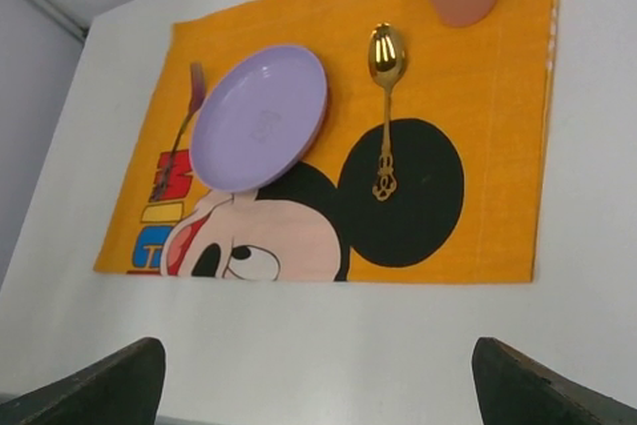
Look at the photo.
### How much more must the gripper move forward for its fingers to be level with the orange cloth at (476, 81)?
386 millimetres

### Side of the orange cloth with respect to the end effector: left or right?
right

